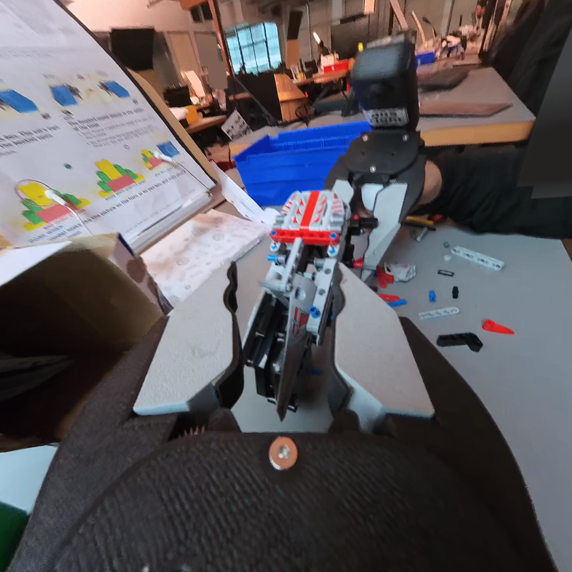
Query: Is the distance from the camera to the blue bin seen at [297, 161] greater than the distance to pixel [492, 152]?
A) Yes B) No
Result: A
Query: Is the distance from the camera to pixel [256, 403] greater than the distance to the instruction sheet seen at [93, 139]?
A) Yes B) No
Result: B
Query: Is the distance from the camera to the open carton seen at [62, 309] greater than the distance to pixel [427, 125]?
A) Yes B) No
Result: B
Query: Is the distance from the camera to the lego model seen at [306, 247] greater than the distance to pixel [500, 176]?
A) No B) Yes
Result: A
Query: Is the distance from the camera to pixel [506, 16] greater than the distance to pixel [57, 85]?
A) No B) Yes
Result: B
Query: Estimate the true distance between the open carton seen at [62, 309] and pixel [256, 403].
A) 103.7 cm B) 20.0 cm C) 59.9 cm D) 34.6 cm
Result: B
Query: From the camera, how far is pixel [118, 21]?
A) 462.4 cm B) 742.0 cm C) 1190.6 cm D) 1910.4 cm
Result: A
